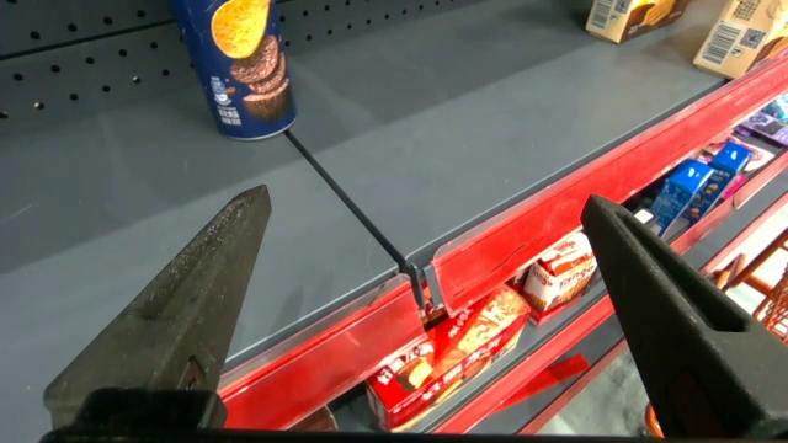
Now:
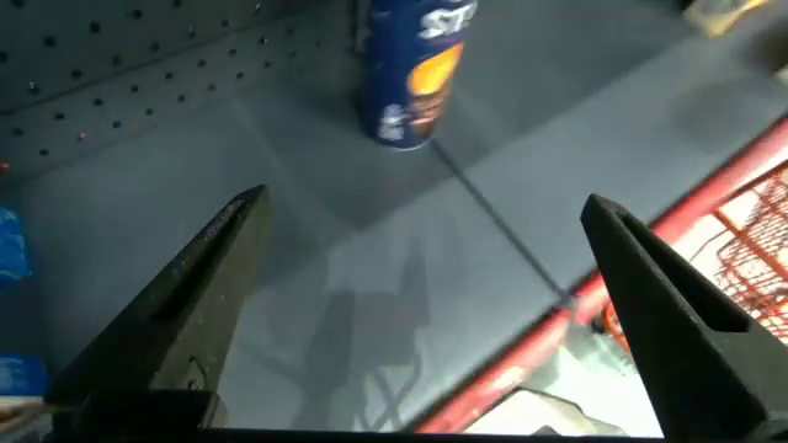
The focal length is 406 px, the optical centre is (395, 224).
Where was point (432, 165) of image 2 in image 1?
[281, 151]
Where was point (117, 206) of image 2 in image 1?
out of view
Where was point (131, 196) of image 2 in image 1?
out of view
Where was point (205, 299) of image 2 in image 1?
on the gripper
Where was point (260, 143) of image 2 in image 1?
[117, 143]
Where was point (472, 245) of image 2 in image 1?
[296, 214]
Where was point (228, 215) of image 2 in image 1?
on the gripper
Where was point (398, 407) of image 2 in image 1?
hidden
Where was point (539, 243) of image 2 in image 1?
[379, 210]
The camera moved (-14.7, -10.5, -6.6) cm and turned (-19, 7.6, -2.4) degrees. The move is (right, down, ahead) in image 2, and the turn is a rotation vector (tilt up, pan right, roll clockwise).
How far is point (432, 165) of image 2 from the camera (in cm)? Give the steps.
In image 1: (281, 151)
Lens distortion: small
With the camera's turn undone = (281, 151) rotated by (19, -7.6, 2.4) degrees = (207, -19)
Shift in x = 207 - 432 = -225 px
Pixels from centre = 207 - 395 = -188 px
Depth = (focal length · move right - pixels from centre · move ahead) / shift = (406 · (-14.7) - (-188) · (-6.6)) / (-225) = (-5968.2 - 1240.8) / (-225) = -7209 / (-225) = 32.0 cm
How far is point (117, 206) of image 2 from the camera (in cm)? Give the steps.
In image 1: out of view, so can't triangulate
Depth by eye ≈ 27.7 cm
